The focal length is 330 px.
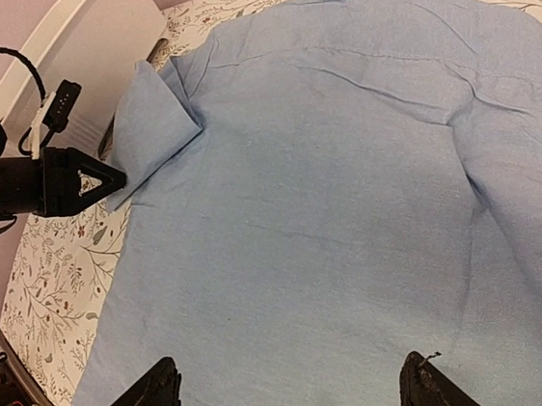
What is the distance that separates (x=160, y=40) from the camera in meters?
0.510

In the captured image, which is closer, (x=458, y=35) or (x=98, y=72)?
(x=458, y=35)

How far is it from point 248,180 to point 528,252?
23.3 cm

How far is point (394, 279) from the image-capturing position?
0.215 metres

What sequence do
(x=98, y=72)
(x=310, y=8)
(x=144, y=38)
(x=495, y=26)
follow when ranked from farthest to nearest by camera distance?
(x=144, y=38) > (x=98, y=72) > (x=310, y=8) > (x=495, y=26)

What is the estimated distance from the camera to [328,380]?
208 millimetres

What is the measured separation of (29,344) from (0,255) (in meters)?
0.214

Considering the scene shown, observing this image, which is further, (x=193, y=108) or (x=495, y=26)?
(x=193, y=108)

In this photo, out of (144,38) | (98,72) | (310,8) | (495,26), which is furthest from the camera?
(144,38)

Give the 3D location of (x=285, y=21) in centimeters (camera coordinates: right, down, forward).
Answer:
(1.6, -21.5, 35.0)

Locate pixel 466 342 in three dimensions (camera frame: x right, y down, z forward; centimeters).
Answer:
(12.9, 9.3, 17.9)

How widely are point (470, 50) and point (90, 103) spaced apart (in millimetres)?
456

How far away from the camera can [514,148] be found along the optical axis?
19.6 centimetres

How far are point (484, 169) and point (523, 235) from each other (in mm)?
59

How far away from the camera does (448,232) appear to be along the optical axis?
0.674 ft

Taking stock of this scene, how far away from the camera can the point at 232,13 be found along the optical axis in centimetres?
44.4

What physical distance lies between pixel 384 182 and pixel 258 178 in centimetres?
11.2

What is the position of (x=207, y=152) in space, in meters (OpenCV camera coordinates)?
(-0.066, -0.052, 0.335)

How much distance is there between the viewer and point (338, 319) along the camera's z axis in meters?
0.222

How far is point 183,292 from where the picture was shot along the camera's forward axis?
289 mm

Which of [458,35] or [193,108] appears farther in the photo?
[193,108]

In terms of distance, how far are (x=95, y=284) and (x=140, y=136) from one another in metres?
0.187

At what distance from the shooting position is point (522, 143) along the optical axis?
193 millimetres
